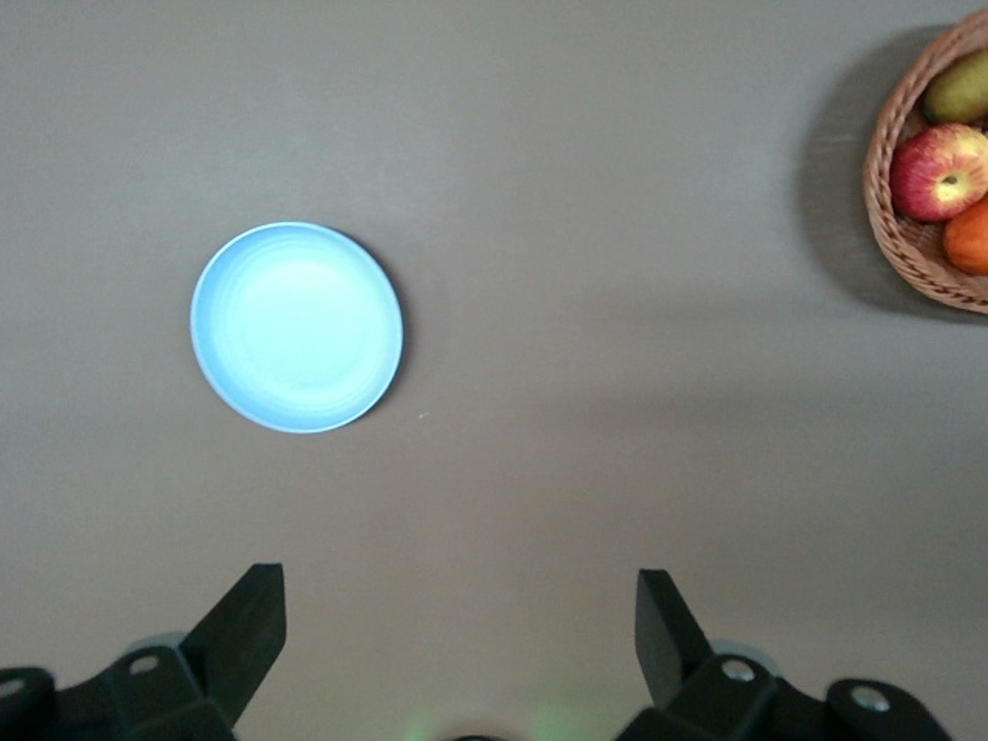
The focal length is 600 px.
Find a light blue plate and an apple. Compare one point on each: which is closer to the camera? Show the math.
Light blue plate: pixel (297, 315), depth ≈ 58.0 cm
Apple: pixel (937, 173), depth ≈ 46.9 cm
Comparison: 46.9 < 58.0
Closer to the camera: apple
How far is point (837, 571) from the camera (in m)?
0.632
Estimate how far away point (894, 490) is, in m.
0.611
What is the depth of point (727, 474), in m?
0.611
